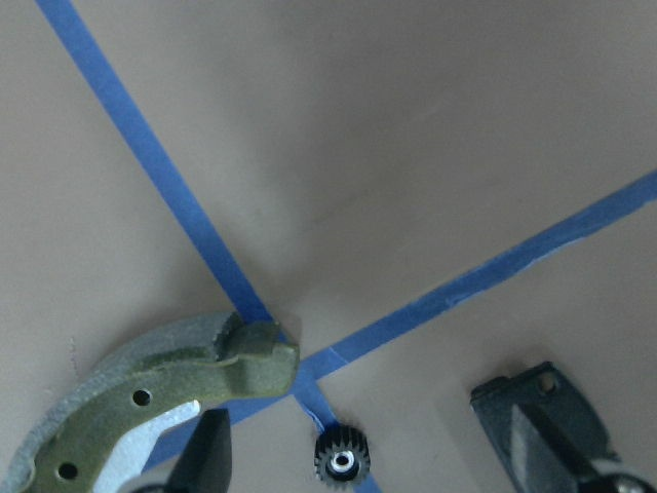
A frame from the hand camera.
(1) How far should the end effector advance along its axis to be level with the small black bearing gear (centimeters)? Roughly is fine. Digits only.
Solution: 2
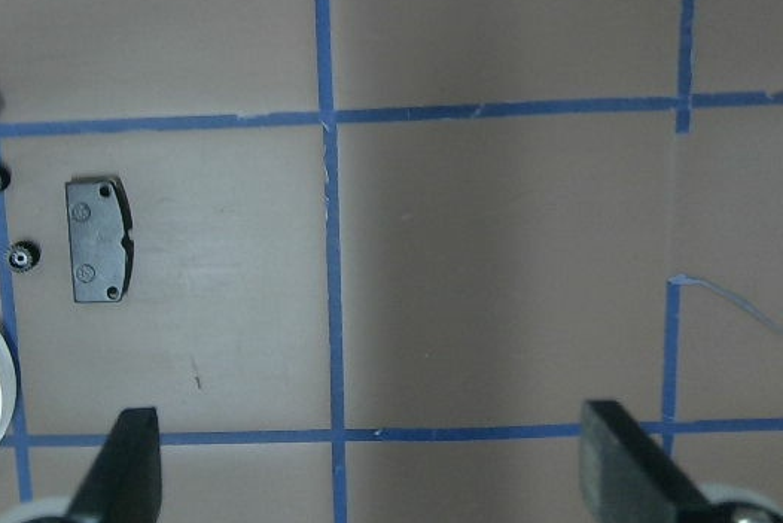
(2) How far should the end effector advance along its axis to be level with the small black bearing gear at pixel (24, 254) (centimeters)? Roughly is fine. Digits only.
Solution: 33
